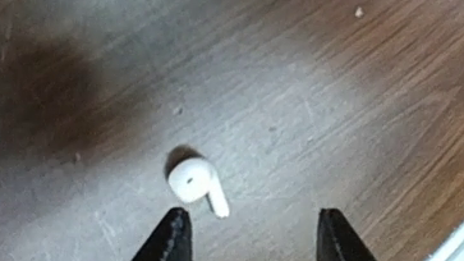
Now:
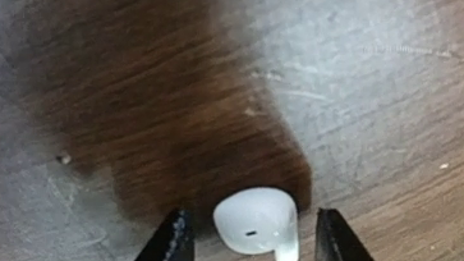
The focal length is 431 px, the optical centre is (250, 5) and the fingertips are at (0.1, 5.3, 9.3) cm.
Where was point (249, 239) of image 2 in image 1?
[190, 187]
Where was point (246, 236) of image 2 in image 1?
[187, 184]
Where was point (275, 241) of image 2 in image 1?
[208, 187]
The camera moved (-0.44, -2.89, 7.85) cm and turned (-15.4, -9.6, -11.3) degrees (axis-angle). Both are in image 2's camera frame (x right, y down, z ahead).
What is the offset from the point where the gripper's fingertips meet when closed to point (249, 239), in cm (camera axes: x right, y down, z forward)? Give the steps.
Same point in image 1: (190, 187)
Lens distortion: noticeable, but triangulation still works here
With the camera's turn undone = (190, 187) rotated by (15.4, 9.6, 11.3) degrees = (243, 54)
Shift in y = 54 - 239 = -185 px
Pixels from centre = 54 - 5 = 49 px
Depth = (focal length · move down - pixels from centre · move ahead) / shift = (431 · (-2.89) - 49 · 7.85) / (-185) = (-1245.59 - 384.65) / (-185) = -1630.24 / (-185) = 8.8 cm
Right of the camera ≈ 0.0 cm
Down from the camera ≈ 5.3 cm
Offset = (right, down, depth) - fingertips = (0.0, 5.3, 8.8) - (0.1, 5.3, 9.3) = (-0.1, 0.0, -0.5) cm
Between the fingers? yes
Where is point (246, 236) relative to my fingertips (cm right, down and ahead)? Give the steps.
Same point in image 1: (187, 184)
Lens distortion: noticeable, but triangulation still works here
With the camera's turn undone = (187, 184) rotated by (15.4, 9.6, 11.3) degrees = (241, 51)
Shift in y = 51 - 236 = -185 px
Pixels from centre = 51 - 5 = 46 px
Depth = (focal length · move down - pixels from centre · move ahead) / shift = (431 · (-2.89) - 46 · 7.85) / (-185) = (-1245.59 - 361.1) / (-185) = -1606.69 / (-185) = 8.7 cm
Right of the camera ≈ -0.1 cm
Down from the camera ≈ 5.1 cm
Offset = (right, down, depth) - fingertips = (-0.1, 5.1, 8.7) - (0.1, 5.3, 9.3) = (-0.2, -0.2, -0.6) cm
Between the fingers? yes
